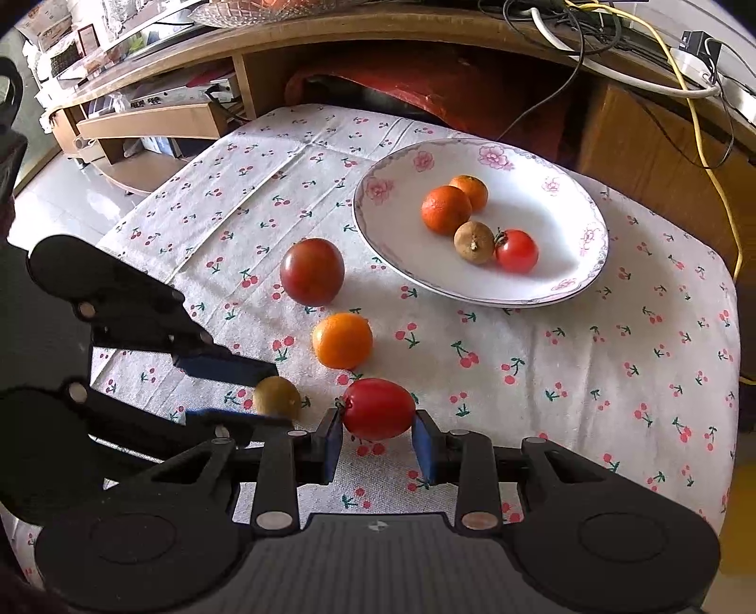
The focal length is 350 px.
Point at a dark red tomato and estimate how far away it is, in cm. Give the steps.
Position in the image: (379, 408)
Edge pixels: (346, 409), (415, 409)
Size in pixels = 415 − 346 = 69 px
Real size ≈ 2.9 cm
Distance = focal length × real size ÷ size in pixels = 350 × 2.9 ÷ 69 = 14.7 cm
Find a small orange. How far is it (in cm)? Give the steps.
Position in the image: (342, 339)
Edge pixels: (312, 341), (372, 341)
Size in pixels = 372 − 312 = 60 px
Real size ≈ 3.3 cm
Distance = focal length × real size ÷ size in pixels = 350 × 3.3 ÷ 60 = 19.2 cm
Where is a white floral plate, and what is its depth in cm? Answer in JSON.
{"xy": [534, 197], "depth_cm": 25.8}
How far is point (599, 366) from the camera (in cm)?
18.7
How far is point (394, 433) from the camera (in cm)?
14.7
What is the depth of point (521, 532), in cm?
4.8
